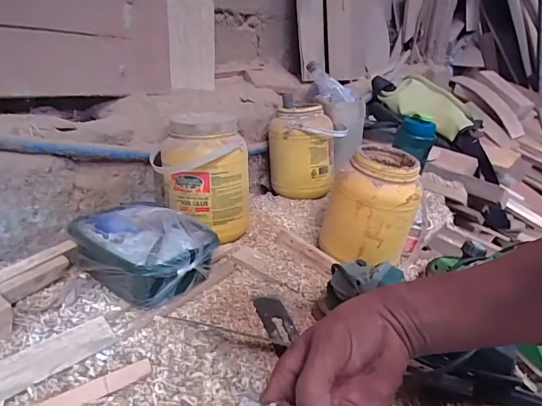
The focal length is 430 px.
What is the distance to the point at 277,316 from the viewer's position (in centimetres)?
64.8

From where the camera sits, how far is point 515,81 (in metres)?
2.13

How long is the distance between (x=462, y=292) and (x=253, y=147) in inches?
31.63

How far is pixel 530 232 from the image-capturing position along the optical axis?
4.361 ft

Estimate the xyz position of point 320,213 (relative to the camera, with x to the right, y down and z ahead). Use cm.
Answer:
(11.7, 2.6, 100.5)

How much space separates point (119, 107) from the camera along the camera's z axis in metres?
0.83

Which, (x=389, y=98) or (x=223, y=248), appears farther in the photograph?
(x=389, y=98)

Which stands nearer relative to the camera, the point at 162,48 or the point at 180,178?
the point at 180,178

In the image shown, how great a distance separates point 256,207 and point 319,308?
39.8 cm

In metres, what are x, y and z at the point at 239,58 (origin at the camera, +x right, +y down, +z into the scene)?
(-0.086, -0.396, 1.169)

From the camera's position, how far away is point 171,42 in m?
0.89

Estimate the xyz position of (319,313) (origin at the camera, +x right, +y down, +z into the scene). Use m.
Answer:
(0.075, 0.171, 0.658)

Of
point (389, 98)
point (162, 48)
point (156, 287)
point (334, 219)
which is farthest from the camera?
point (389, 98)

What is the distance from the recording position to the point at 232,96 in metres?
1.04

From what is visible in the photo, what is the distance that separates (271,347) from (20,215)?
0.44 m

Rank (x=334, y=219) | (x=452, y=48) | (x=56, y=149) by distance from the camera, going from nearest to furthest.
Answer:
(x=56, y=149), (x=334, y=219), (x=452, y=48)

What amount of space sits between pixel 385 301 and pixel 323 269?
41.5cm

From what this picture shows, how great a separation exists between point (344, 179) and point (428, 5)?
4.493ft

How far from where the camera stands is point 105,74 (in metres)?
0.80

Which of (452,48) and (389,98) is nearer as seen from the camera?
(389,98)

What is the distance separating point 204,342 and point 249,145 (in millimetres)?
615

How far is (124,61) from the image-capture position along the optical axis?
2.706ft

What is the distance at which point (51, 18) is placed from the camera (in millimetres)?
746
